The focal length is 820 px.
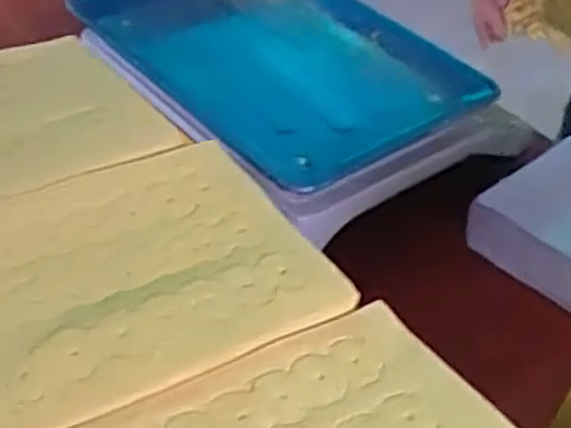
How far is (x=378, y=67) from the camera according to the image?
2.377 feet

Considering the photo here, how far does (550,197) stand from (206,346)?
0.464 m

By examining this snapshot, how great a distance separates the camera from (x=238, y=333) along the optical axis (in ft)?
1.033

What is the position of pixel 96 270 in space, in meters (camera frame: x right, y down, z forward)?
(-0.075, 0.022, 0.330)

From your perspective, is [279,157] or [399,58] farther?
[399,58]

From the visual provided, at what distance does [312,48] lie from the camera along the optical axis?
716 millimetres

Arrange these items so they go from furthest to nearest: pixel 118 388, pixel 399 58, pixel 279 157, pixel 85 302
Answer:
pixel 399 58, pixel 279 157, pixel 85 302, pixel 118 388

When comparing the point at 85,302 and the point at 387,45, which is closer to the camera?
the point at 85,302

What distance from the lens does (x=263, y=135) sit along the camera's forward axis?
606mm

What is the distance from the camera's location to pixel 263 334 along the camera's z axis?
31.8 centimetres

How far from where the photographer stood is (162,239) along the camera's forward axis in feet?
1.140

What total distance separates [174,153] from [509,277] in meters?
0.364

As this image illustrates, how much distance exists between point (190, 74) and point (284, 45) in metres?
0.096

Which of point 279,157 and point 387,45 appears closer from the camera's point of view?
point 279,157

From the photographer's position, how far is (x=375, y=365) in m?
0.322

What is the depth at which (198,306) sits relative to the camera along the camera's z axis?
31.9cm

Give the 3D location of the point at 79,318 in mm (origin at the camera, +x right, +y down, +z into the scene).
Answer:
(-76, 38, 308)

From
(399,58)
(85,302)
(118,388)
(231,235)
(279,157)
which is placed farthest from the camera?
(399,58)

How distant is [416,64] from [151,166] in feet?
1.335

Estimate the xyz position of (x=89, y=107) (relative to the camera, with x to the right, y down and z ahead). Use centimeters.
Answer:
(-9.6, -5.3, 40.3)

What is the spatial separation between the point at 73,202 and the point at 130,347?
8.5 cm

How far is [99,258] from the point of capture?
13.22 inches
